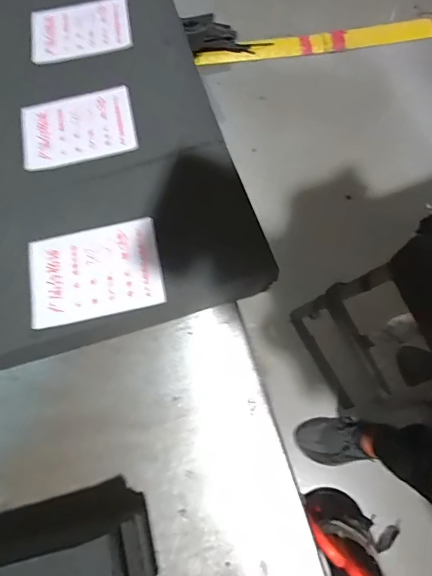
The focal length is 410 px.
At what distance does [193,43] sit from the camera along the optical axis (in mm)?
1360

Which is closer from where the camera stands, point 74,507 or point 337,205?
point 74,507

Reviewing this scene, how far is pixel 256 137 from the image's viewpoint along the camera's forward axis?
130.2cm

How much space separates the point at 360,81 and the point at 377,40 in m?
0.277

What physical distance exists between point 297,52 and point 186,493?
1.530m

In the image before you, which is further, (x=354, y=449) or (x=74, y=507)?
(x=354, y=449)

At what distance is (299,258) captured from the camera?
131.8 cm

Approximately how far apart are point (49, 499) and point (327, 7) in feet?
6.718

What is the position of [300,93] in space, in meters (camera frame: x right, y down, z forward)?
(0.290, -0.669, 1.312)

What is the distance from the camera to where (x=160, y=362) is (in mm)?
380

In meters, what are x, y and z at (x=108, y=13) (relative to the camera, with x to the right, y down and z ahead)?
(-0.118, -0.300, 0.397)

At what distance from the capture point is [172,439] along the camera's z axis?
36.7 centimetres

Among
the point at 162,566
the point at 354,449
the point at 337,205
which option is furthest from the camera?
the point at 337,205

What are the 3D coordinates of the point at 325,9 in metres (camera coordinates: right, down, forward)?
(0.496, -1.255, 1.675)

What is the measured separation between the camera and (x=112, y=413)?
1.220ft

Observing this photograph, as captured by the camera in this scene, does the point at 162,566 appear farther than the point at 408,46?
No

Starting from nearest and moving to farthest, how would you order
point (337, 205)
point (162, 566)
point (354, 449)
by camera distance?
point (162, 566)
point (354, 449)
point (337, 205)

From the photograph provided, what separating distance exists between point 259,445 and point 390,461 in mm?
710

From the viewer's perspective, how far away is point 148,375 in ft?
1.239

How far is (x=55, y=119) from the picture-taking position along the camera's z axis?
367 millimetres

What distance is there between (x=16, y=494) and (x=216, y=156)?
1.090ft

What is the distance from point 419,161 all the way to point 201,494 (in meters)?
1.324

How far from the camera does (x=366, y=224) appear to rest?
1.309 meters
